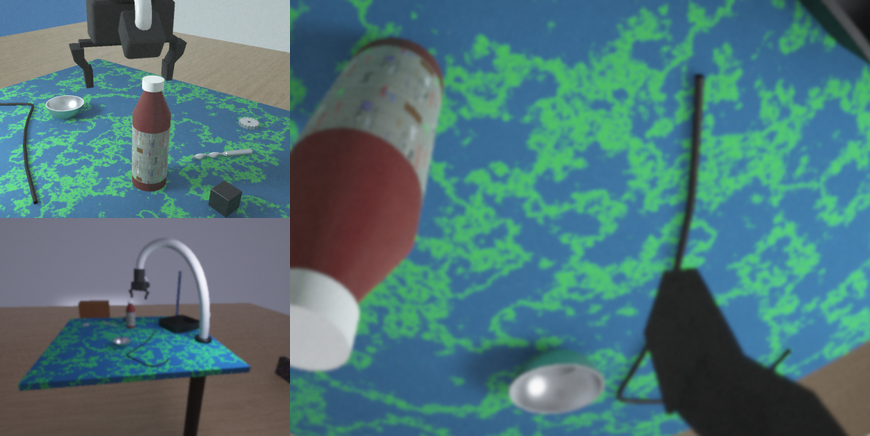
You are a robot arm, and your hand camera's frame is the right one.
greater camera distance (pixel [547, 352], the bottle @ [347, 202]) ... pixel [547, 352]
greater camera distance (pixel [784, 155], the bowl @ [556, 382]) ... bowl @ [556, 382]
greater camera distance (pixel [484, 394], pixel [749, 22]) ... pixel [484, 394]
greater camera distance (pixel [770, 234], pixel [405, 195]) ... pixel [770, 234]
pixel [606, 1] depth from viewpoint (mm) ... 238
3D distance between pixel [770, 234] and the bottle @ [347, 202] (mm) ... 321
